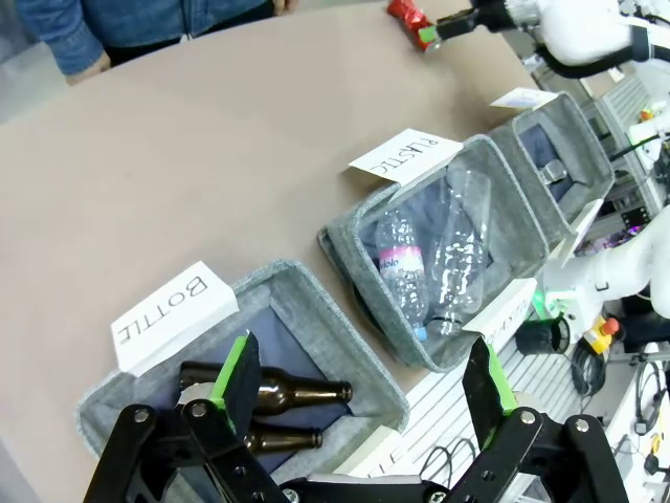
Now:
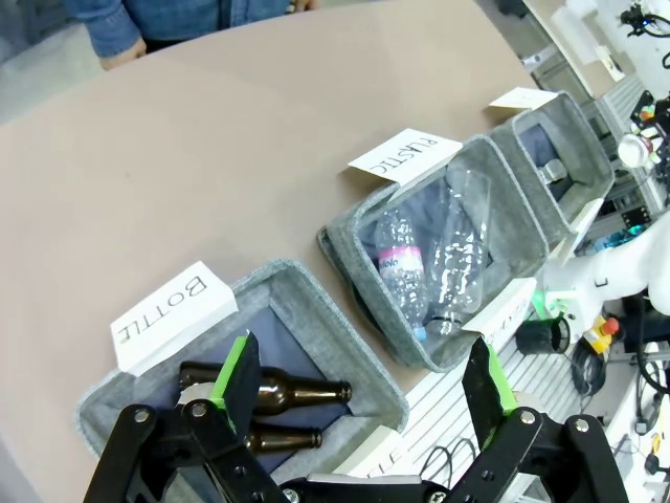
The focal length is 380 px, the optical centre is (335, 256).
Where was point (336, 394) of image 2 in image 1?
[337, 394]
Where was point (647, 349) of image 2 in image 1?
[647, 349]
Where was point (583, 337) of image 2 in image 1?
[583, 338]
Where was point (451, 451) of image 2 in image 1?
[451, 451]
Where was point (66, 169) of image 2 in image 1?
[66, 168]
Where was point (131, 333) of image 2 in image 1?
[131, 333]
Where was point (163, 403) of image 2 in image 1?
[164, 404]
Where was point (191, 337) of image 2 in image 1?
[191, 337]
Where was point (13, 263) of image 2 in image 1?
[13, 263]
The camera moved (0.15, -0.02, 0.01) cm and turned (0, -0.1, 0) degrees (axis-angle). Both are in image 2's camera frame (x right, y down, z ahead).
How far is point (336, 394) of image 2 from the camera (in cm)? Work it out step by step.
Same point in image 1: (337, 394)
Lens distortion: small
Without the rotation = (337, 394) rotated by (0, 0.1, 0) degrees = (338, 394)
Shift in x = 338 - 336 = 2 px, too small to triangulate
Depth ≈ 41.6 cm
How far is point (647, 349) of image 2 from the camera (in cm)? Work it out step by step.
Same point in image 1: (647, 349)
Lens distortion: too large to triangulate
Depth ≈ 82.0 cm
